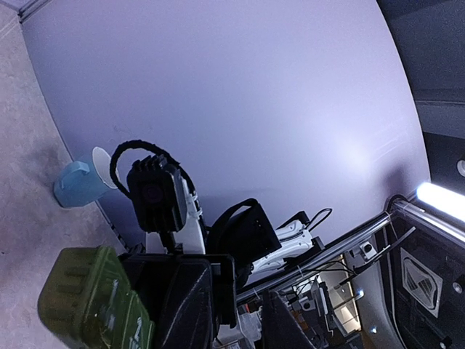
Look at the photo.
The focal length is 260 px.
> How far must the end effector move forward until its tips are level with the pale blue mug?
26.4 centimeters.
